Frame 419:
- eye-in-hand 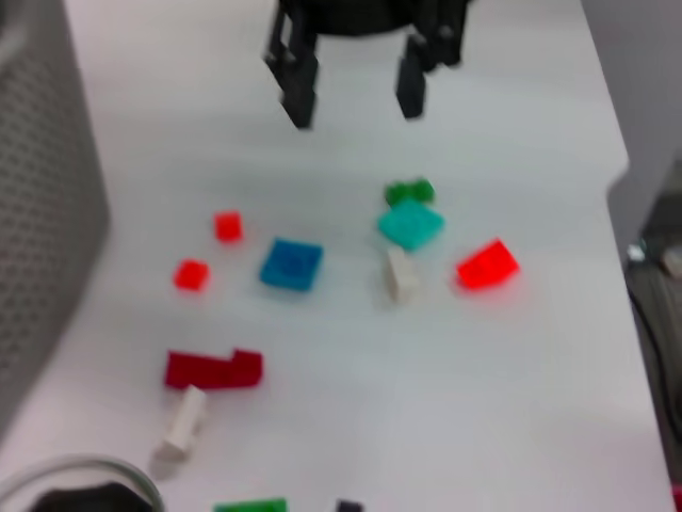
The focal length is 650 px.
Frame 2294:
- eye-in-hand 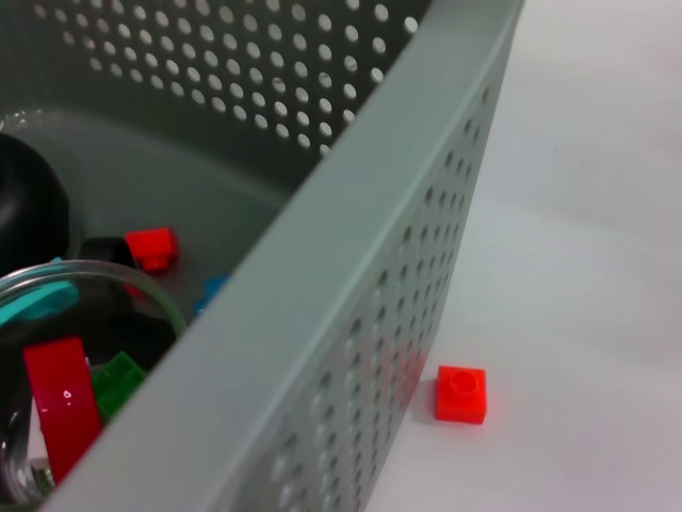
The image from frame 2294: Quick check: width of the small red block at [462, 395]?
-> 17mm
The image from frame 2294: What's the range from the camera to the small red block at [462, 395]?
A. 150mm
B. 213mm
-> B. 213mm
